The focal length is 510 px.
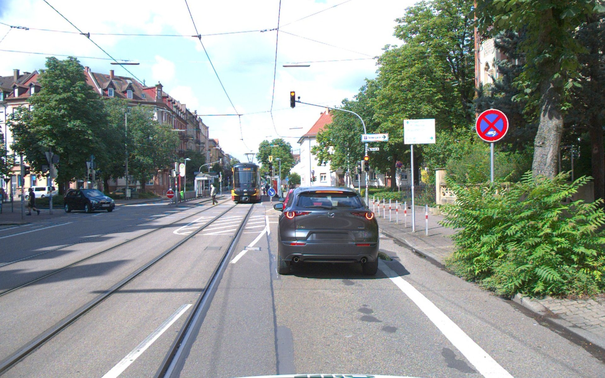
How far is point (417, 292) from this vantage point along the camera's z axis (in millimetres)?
7655

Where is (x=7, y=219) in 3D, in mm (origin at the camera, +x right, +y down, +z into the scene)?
(-16304, 1748, 27634)

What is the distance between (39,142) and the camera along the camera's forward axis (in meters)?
48.5

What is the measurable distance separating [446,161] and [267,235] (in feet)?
38.2

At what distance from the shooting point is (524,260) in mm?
7493

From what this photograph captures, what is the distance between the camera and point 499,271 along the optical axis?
8.22m

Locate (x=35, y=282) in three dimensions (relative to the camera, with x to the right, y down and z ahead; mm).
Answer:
(-4534, 1536, 8492)

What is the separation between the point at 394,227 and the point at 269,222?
5.78 metres

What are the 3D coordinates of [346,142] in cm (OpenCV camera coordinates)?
(366, -390, 4803)

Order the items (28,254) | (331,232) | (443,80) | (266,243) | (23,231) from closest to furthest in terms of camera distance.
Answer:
1. (331,232)
2. (28,254)
3. (266,243)
4. (23,231)
5. (443,80)

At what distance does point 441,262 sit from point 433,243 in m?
2.91

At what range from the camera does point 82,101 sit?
154ft

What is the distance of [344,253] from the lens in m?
8.38

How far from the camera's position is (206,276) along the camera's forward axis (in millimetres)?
8767

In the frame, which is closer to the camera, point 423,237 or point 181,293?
point 181,293

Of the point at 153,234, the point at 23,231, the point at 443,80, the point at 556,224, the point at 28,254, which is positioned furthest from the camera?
the point at 443,80

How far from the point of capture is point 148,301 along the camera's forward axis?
6.83 m

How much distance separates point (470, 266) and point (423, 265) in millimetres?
1895

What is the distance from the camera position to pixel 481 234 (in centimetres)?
876

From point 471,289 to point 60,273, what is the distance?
7238mm

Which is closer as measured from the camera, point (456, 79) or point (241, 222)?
point (241, 222)

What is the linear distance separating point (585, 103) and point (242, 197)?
3430cm

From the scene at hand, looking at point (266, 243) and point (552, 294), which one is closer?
point (552, 294)
